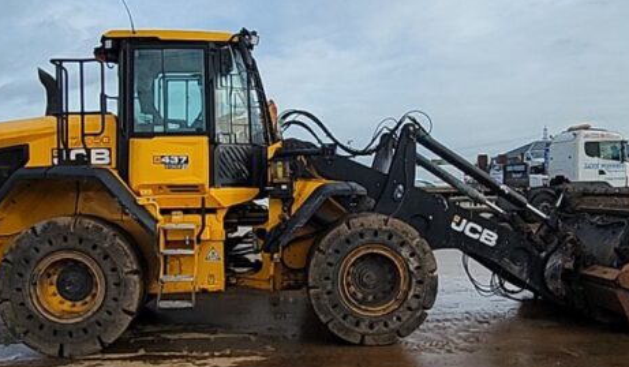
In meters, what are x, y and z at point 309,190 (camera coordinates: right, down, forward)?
(-0.05, 0.06, 5.93)

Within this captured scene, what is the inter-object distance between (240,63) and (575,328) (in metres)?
4.12

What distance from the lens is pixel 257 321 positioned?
6.91 meters

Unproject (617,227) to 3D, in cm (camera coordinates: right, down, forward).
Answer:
(308, 45, 683)

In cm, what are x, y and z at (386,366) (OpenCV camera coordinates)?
(58, 146, 527)

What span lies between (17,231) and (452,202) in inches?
163

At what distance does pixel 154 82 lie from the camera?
5.84m

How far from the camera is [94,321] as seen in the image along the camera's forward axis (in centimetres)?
548

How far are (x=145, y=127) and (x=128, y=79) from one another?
1.44ft

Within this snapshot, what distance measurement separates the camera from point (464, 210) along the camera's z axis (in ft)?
21.0

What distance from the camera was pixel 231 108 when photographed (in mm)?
6074

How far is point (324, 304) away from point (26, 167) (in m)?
2.89

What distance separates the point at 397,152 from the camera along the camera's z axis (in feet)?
21.0

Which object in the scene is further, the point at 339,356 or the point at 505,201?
the point at 505,201

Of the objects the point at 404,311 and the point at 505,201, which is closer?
the point at 404,311

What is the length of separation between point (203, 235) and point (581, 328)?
148 inches

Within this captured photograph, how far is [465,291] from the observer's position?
8821 millimetres

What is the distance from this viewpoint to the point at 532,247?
6.59 m

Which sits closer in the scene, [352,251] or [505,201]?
[352,251]

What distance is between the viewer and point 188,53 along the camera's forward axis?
589 cm

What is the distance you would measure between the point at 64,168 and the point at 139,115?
2.60ft
